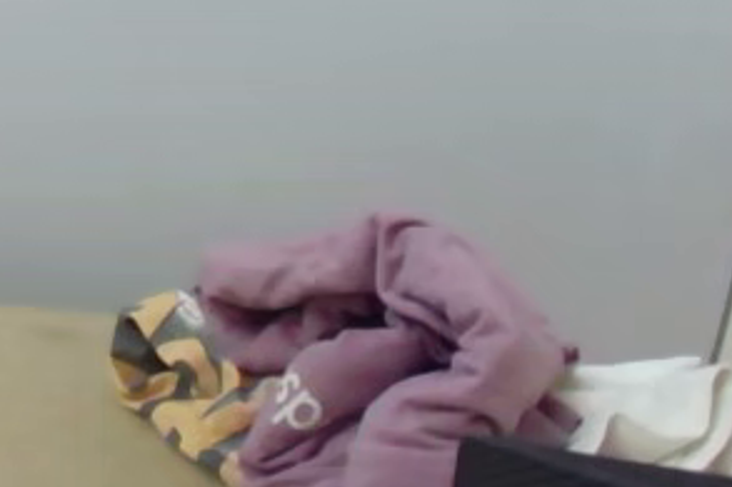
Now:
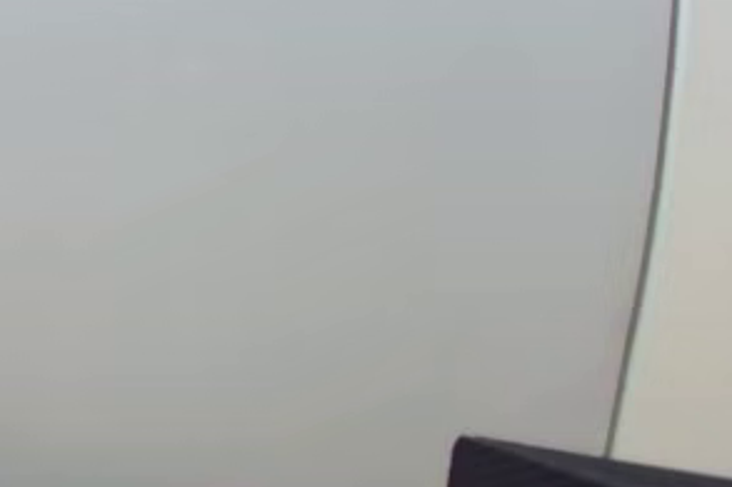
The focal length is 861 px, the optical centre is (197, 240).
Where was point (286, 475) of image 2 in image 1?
[430, 218]
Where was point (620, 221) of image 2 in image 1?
out of view
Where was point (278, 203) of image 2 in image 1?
out of view
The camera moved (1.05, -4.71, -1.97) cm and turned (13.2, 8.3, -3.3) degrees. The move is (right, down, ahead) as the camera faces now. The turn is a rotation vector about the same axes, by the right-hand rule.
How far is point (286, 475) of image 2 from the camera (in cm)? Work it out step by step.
In image 1: (430, 218)
Lens distortion: too large to triangulate
Estimated depth ≈ 66.3 cm
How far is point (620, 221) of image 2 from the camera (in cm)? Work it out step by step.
In image 1: out of view, so can't triangulate
Estimated depth ≈ 73.7 cm
